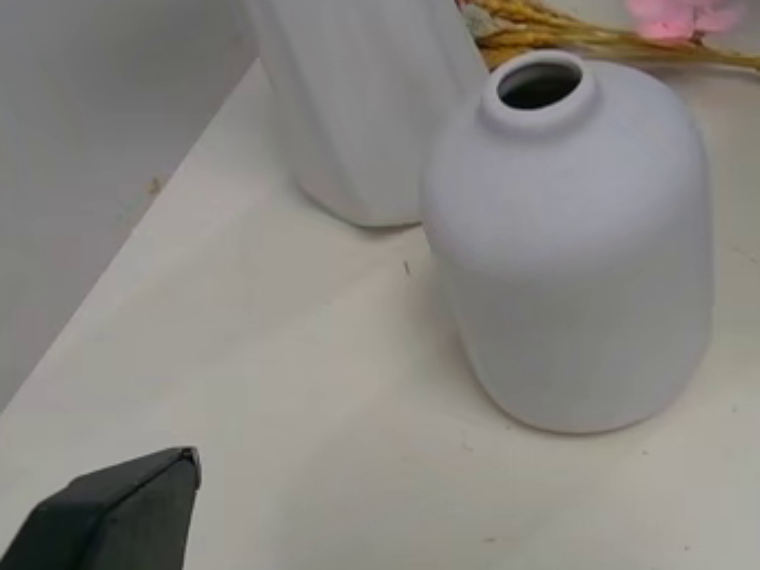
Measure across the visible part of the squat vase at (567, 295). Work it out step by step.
Actual span ≈ 7.7 cm
Edges: (567, 52), (567, 433)
Span in pixels = 433 − 52 = 381 px
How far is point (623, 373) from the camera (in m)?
0.175
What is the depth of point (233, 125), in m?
0.291
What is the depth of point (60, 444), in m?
0.240
